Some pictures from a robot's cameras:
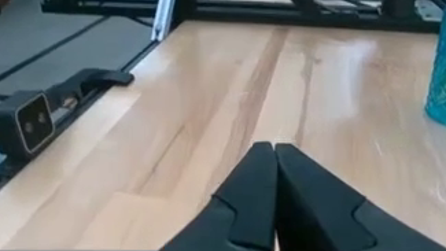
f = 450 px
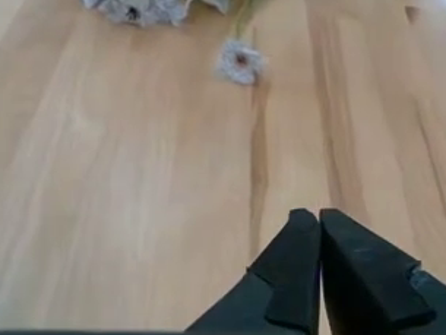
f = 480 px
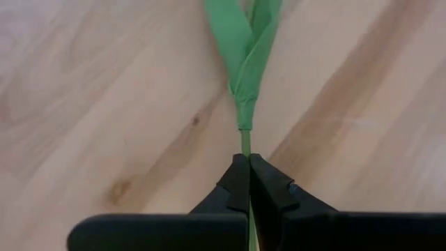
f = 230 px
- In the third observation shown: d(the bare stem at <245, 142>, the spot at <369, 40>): 9.6 cm
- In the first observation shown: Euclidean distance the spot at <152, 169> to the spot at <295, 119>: 15.6 cm
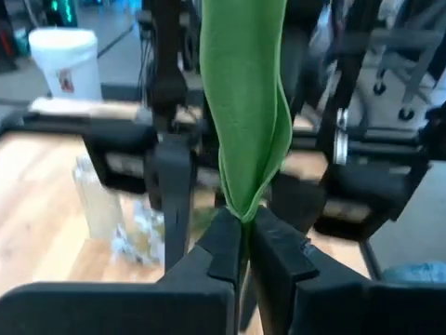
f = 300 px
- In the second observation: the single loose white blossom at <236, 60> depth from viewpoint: 35.7 cm
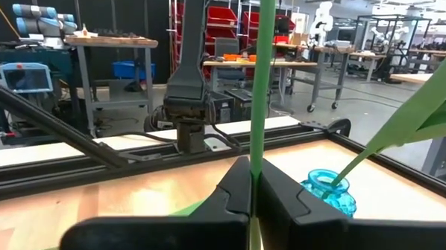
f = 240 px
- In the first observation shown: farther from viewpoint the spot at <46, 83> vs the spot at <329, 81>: the spot at <46, 83>
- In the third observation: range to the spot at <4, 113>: 11.9 cm
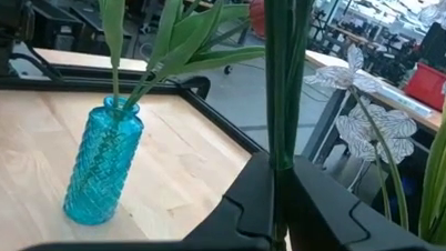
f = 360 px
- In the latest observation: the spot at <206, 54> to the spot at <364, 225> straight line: 25.3 cm
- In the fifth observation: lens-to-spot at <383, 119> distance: 344.4 cm
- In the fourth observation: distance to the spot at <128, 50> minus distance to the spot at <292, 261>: 363.5 cm
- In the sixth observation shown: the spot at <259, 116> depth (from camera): 354.0 cm
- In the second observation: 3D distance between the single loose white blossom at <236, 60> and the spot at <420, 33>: 17.4 cm
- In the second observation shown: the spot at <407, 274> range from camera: 7.0 cm
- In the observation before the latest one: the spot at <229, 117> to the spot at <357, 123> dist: 206.5 cm
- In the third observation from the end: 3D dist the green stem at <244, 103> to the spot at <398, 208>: 12.9 cm
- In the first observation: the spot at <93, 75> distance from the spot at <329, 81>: 29.2 cm
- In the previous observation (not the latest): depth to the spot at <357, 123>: 328.2 cm
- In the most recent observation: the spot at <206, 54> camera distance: 30.2 cm
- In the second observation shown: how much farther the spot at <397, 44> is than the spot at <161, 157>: 8.9 cm
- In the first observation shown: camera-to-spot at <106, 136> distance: 43.3 cm
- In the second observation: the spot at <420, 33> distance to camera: 40.1 cm
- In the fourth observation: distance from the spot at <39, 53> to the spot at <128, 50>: 177.9 cm
